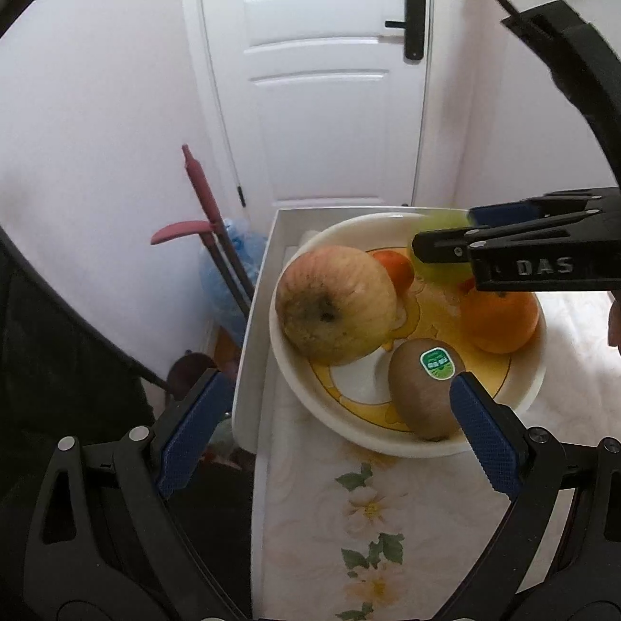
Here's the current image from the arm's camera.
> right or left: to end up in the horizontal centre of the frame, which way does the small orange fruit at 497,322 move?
left
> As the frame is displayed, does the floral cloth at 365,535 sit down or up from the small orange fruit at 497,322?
down
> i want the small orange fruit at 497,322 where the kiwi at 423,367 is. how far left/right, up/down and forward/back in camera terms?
left by 5.5 cm, down by 2.2 cm, back by 1.5 cm
